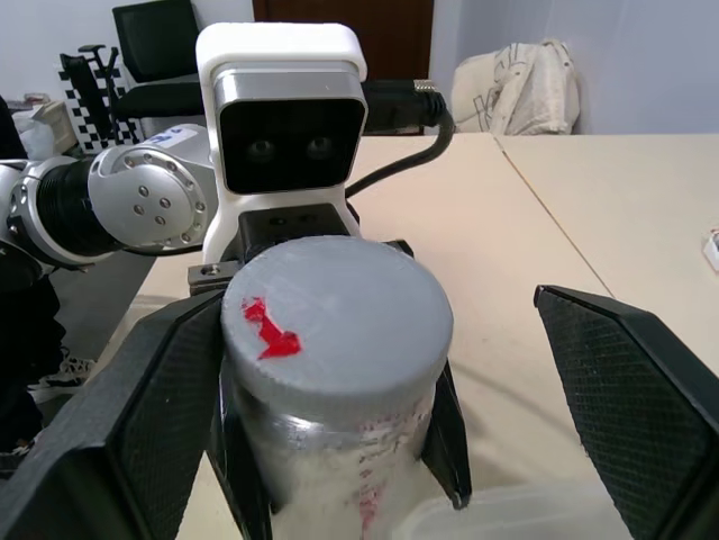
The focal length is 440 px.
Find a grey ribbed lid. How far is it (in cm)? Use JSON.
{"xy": [367, 314], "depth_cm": 8.7}
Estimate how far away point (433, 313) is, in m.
0.090
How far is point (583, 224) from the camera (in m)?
0.464
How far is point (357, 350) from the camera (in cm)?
8.1
